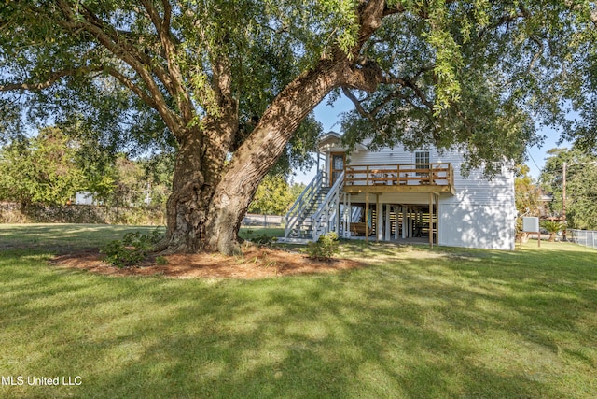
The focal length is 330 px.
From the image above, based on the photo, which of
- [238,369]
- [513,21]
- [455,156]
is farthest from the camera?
[455,156]

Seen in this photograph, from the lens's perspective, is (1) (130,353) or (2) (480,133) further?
(2) (480,133)

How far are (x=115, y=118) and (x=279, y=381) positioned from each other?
431 inches

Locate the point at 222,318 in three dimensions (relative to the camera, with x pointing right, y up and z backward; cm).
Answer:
(-85, -133, -374)

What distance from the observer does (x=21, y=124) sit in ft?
32.3

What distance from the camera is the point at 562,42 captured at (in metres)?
7.39

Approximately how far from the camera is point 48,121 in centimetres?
1070

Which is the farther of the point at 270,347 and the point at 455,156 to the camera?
the point at 455,156

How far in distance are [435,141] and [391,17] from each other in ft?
15.1

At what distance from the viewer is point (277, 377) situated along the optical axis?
2506 mm

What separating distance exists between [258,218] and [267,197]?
11.2ft

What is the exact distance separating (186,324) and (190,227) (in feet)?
14.0

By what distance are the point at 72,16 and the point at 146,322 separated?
5.03m

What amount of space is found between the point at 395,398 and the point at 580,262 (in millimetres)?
11673

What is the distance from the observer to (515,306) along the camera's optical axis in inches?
186

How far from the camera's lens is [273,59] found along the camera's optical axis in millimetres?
9727

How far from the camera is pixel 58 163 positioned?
870 inches

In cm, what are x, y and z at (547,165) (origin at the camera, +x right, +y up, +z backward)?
(2900, 392, -3891)

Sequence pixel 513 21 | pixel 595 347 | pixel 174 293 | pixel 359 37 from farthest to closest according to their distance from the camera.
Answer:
pixel 513 21 > pixel 359 37 > pixel 174 293 > pixel 595 347

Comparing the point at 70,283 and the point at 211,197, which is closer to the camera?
the point at 70,283

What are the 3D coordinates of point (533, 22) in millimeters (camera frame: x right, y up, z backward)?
(4160, 3127, -5914)

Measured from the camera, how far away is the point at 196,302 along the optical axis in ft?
14.1

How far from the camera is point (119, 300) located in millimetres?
4266
